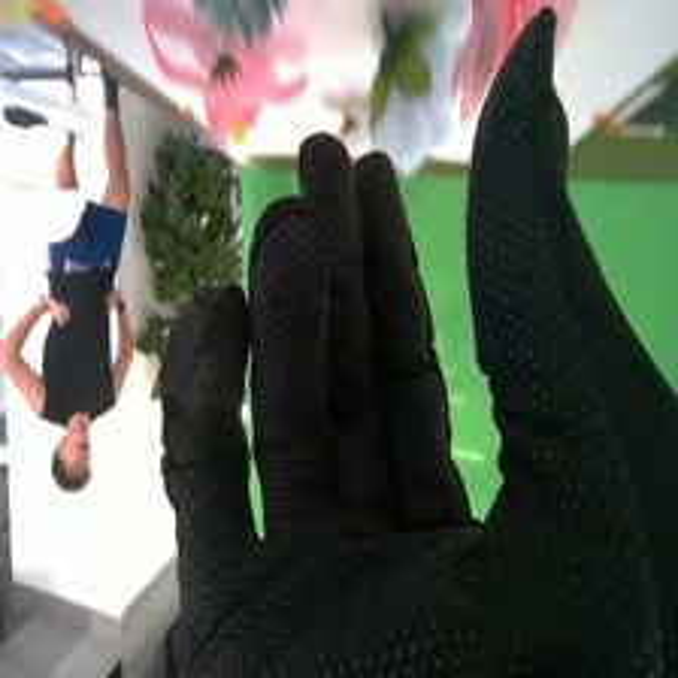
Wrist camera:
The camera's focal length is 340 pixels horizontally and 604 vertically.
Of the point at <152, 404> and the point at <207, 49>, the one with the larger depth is the point at <152, 404>.
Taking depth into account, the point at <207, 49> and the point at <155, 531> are 11.1 ft apart.
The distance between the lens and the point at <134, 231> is 8.8 ft.
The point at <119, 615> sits 9.0 ft from the camera.
